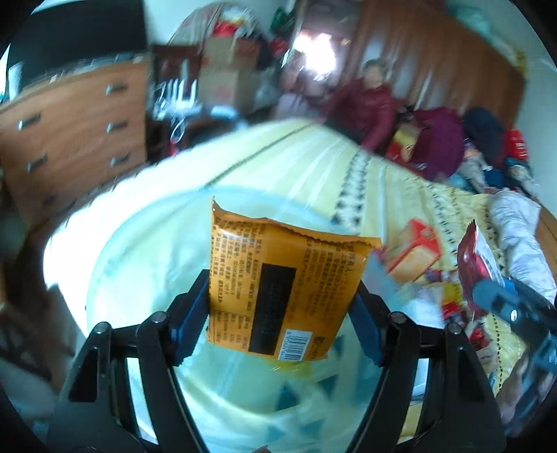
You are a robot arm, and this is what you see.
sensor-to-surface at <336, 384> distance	9in
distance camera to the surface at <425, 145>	51in
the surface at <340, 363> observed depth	10in
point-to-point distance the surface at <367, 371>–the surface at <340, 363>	2in
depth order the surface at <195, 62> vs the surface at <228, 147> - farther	The surface at <195, 62>
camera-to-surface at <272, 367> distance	9in
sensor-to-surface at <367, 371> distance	10in
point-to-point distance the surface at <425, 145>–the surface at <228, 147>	61in
